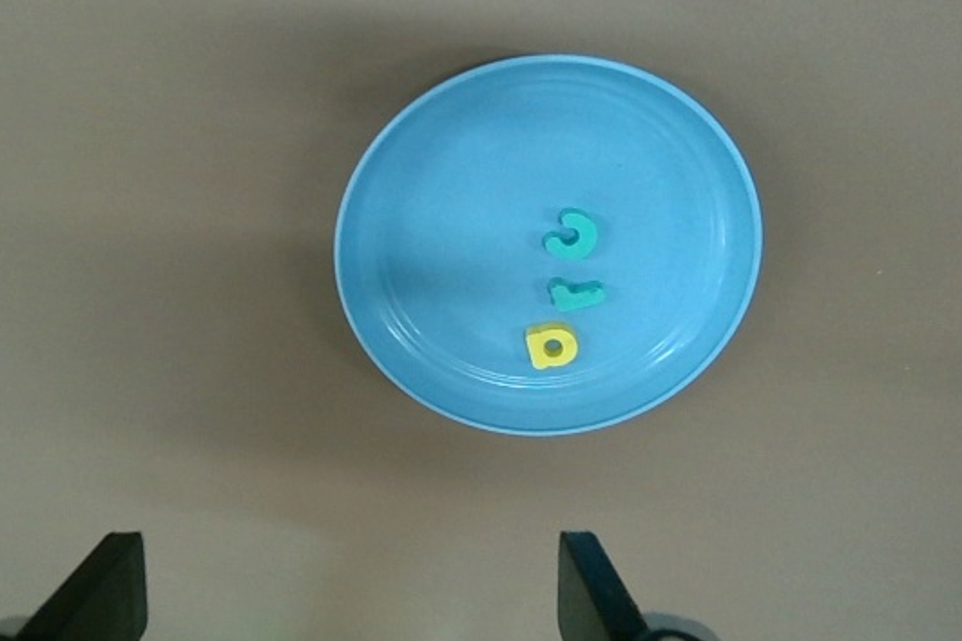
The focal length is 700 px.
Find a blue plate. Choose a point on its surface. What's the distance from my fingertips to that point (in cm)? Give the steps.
Where the fingertips would meet: pixel (354, 546), depth ≈ 16.4 cm
Blue plate: pixel (459, 191), depth ≈ 33.8 cm
Forward = object depth − fingertip depth = 33.8 − 16.4 = 17.4 cm
Right of the fingertips ≈ 3.9 cm
Down from the fingertips ≈ -10.6 cm
Total distance = √(forward² + right² + down²) = √(17.4² + 3.9² + (-10.6)²) = 20.7 cm
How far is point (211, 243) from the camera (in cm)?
36.6
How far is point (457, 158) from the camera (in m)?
0.330
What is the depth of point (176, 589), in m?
0.493
